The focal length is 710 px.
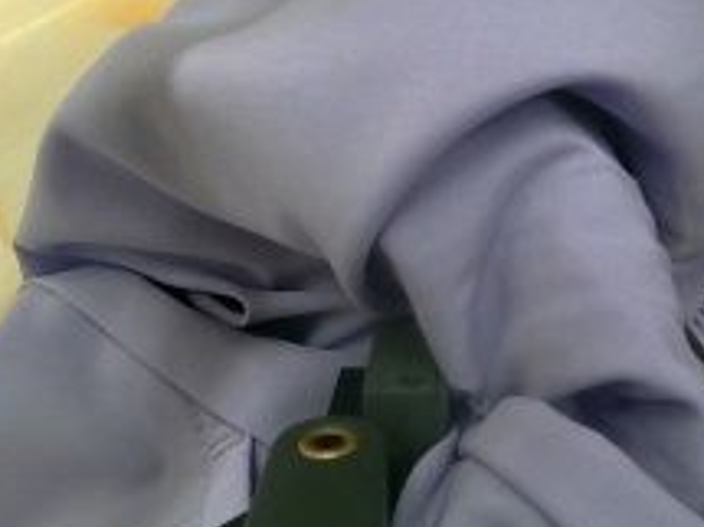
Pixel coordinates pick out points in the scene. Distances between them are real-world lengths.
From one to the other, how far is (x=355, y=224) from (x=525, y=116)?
0.079 feet

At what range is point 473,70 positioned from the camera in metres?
0.082

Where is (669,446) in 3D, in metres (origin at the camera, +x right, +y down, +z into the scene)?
(0.032, 0.019, 0.068)

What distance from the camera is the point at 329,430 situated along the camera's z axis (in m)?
0.075

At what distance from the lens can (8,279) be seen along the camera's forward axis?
21.8cm

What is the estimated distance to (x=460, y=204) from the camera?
0.084m

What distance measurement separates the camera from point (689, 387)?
6.7 centimetres

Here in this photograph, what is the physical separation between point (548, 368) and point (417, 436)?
0.65 inches

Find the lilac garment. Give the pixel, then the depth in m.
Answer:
[410, 139], 0.082 m

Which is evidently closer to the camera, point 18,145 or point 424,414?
point 424,414

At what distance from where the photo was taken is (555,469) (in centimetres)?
6.2

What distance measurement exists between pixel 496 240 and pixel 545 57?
2.2 centimetres

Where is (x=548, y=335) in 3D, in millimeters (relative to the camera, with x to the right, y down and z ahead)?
(21, 8, 75)

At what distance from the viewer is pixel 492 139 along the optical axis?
0.275 ft

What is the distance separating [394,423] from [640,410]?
0.087 ft

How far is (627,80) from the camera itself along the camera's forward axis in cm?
8.0

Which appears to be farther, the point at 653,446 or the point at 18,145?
the point at 18,145
